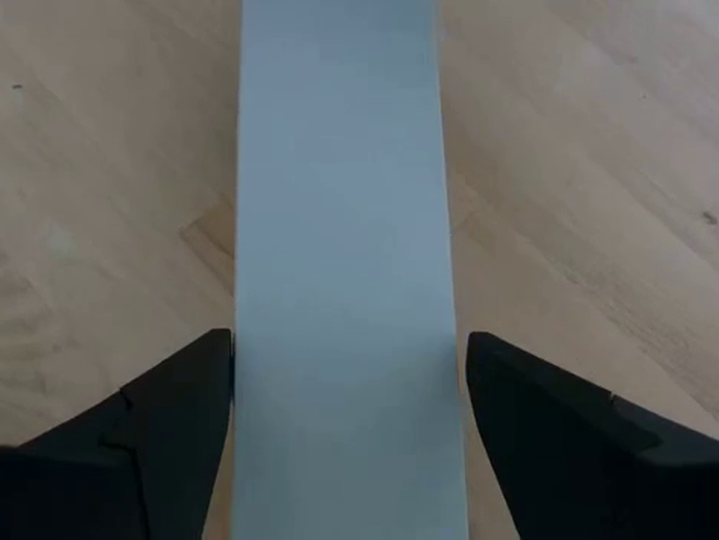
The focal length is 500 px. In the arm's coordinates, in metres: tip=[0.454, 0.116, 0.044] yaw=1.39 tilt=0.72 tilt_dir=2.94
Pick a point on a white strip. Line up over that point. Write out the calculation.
White strip: pixel (350, 455)
Spot straight below the gripper: (345, 352)
Error right in the picture ≈ 0.001 m
Error up in the picture ≈ -0.021 m
Picture right, in the arm's axes = (cos(yaw), sin(yaw)) = (cos(1.39), sin(1.39)) = (0.180, 0.984)
Picture up, in the arm's axes = (-sin(yaw), cos(yaw)) = (-0.984, 0.180)
Move = error right × picture right + error up × picture up = 0.001 × (0.180, 0.984) + (-0.021) × (-0.984, 0.180) = (0.021, -0.003) m
Goal = tip + move = (0.454, 0.116) + (0.021, -0.003) = (0.475, 0.113) m
Distance to move = √(0.021² + (-0.003)²) = 0.021 m
Lined up before moving (within 0.02 m)? 0.021 ≥ 0.02, so no
